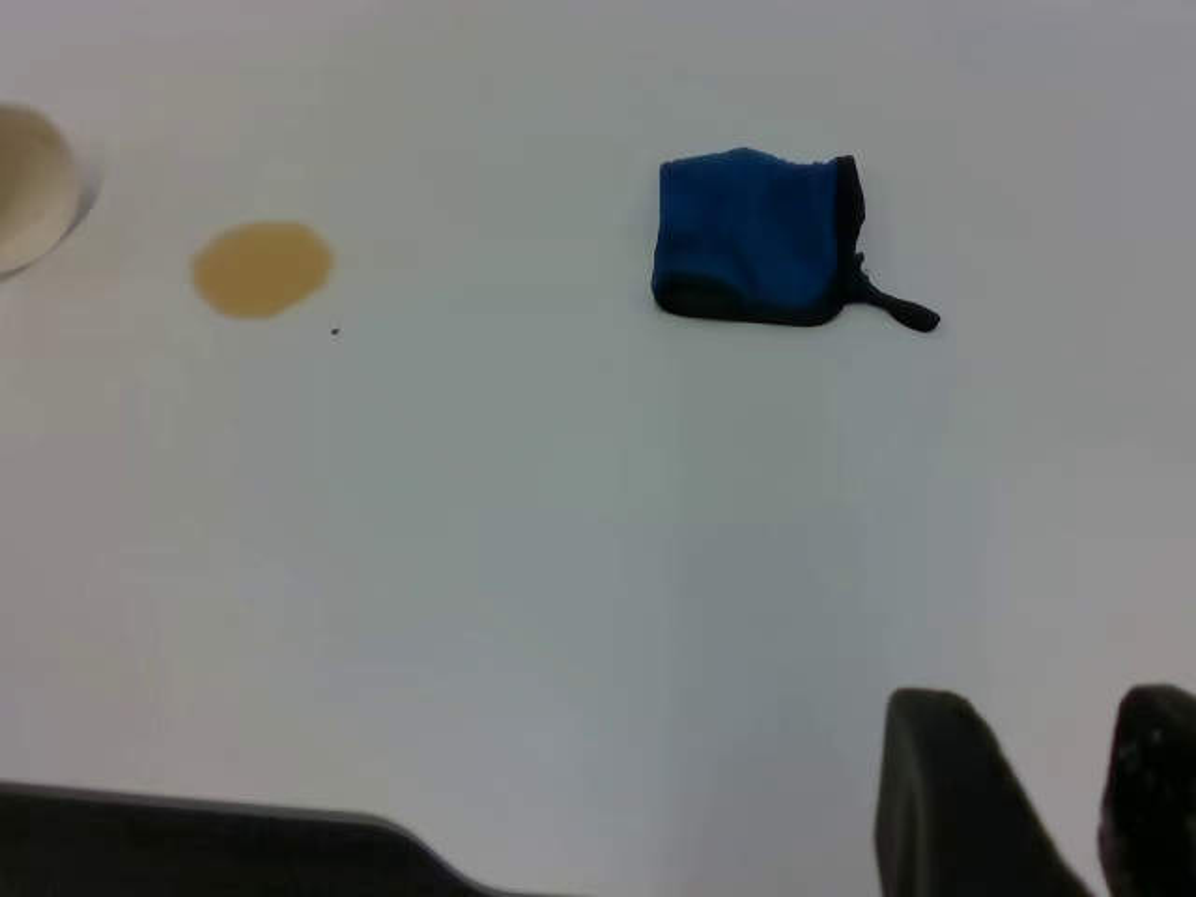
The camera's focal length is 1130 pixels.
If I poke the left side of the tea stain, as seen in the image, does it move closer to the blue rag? yes
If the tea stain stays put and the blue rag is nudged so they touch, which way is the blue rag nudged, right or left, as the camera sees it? left
